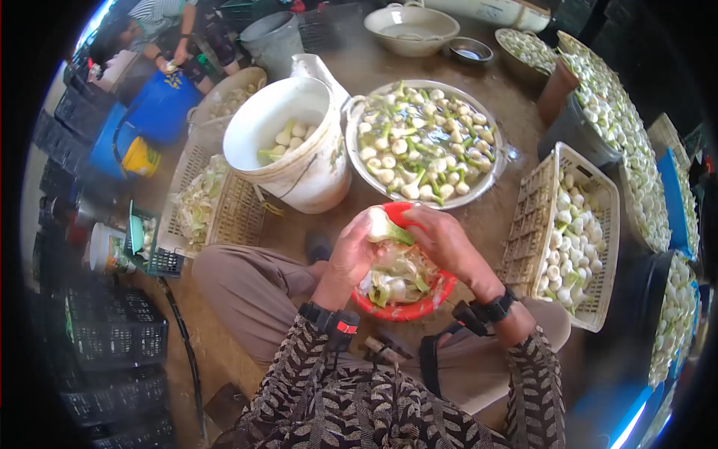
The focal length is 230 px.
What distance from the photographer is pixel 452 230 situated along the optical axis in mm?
306

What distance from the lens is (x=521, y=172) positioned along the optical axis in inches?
31.04

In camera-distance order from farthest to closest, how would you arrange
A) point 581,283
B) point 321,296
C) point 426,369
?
point 581,283
point 426,369
point 321,296

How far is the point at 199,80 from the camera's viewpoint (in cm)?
89.2

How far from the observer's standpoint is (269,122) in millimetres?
606

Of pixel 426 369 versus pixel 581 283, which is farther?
pixel 581 283

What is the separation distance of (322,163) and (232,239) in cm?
41.2

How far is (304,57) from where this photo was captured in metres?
0.599

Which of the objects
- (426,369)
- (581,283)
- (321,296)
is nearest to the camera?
(321,296)

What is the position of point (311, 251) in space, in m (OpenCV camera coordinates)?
(-0.203, 0.065, 0.771)

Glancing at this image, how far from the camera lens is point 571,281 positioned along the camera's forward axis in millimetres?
467

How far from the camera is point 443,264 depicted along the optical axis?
11.80 inches

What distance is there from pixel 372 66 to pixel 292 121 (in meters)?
0.595

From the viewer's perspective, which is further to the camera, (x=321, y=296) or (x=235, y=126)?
(x=235, y=126)

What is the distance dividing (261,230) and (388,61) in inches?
39.36

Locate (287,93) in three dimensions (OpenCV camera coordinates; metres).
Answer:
(-0.250, -0.417, 0.560)

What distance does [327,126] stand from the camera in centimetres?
48.4

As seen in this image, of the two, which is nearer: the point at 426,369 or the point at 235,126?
the point at 426,369

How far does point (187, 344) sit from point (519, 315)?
130.5 centimetres

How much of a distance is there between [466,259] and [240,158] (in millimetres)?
631

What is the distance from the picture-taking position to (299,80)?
0.535 meters

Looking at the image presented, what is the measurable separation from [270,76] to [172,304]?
49.11 inches

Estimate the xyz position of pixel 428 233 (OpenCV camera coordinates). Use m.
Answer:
(0.080, 0.001, 0.311)
